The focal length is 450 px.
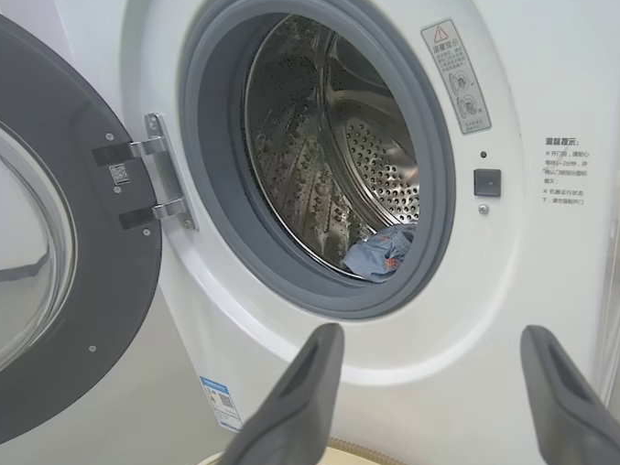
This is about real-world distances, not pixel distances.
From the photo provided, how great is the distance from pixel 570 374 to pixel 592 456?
2.0cm

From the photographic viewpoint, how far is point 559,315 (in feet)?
1.066

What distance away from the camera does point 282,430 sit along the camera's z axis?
0.077m

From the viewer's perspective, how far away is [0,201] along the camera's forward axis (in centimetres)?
50.2

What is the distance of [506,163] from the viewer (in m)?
0.334

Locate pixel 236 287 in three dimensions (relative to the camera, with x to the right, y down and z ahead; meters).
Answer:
(-0.096, 0.074, 0.626)

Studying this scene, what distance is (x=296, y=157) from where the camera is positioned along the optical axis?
0.849 meters

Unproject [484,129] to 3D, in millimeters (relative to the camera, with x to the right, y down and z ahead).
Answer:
(131, -80, 339)

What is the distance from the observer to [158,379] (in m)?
1.030

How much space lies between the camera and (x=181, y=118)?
0.566 metres

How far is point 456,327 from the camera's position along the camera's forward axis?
41.5cm

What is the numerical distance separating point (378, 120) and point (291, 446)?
2.611ft

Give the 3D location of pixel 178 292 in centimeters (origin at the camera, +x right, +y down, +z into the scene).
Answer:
(-18.4, 8.7, 68.9)

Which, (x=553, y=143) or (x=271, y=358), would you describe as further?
(x=271, y=358)

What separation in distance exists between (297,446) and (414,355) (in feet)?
1.361

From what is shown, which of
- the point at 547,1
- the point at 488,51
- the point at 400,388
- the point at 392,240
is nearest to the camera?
the point at 547,1

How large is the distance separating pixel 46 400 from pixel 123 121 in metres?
0.332

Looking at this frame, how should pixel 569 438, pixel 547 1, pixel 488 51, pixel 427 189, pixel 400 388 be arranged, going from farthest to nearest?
pixel 400 388 → pixel 427 189 → pixel 488 51 → pixel 547 1 → pixel 569 438

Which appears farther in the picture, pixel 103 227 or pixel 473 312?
pixel 103 227

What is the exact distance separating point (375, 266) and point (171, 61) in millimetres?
308

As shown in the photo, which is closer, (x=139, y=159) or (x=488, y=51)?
(x=488, y=51)

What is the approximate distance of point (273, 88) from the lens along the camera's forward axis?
0.787 m

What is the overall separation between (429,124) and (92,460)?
820 millimetres
